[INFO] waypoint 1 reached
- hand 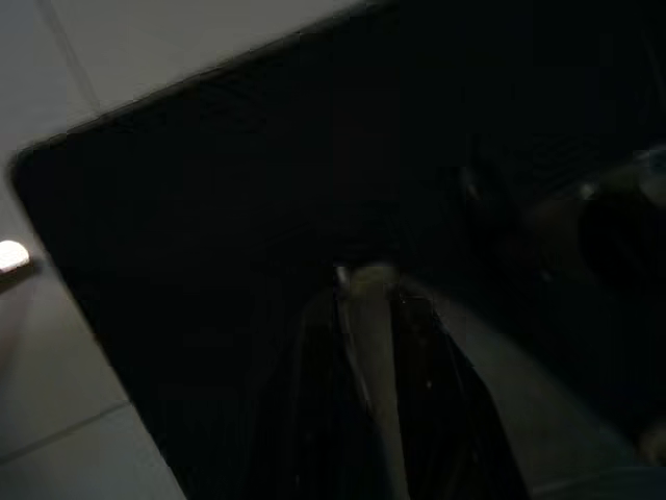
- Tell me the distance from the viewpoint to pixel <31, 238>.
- 60.4 centimeters
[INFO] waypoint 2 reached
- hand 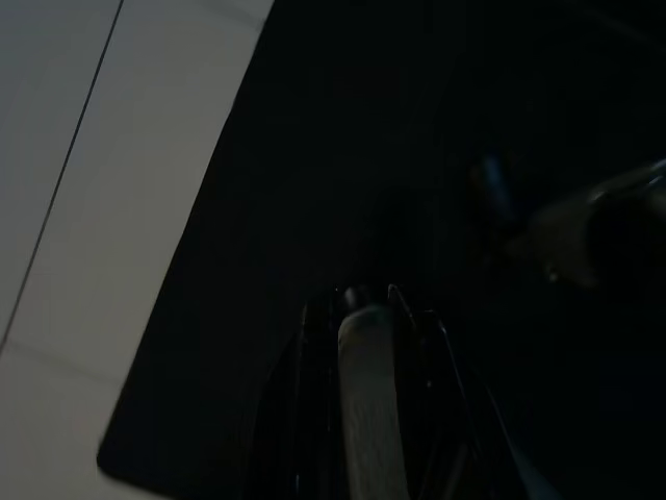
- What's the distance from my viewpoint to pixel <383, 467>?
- 9.0 centimeters
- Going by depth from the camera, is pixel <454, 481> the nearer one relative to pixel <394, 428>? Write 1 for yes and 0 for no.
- 1
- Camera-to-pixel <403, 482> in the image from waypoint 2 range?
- 8.6 centimeters
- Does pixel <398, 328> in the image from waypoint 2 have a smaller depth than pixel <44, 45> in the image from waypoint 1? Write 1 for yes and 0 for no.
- 1
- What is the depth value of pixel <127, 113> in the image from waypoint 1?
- 59.8 centimeters
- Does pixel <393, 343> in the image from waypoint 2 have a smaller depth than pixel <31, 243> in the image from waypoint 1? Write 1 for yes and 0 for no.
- 1
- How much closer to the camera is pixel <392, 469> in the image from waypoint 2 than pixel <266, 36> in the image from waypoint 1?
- 51.1 centimeters
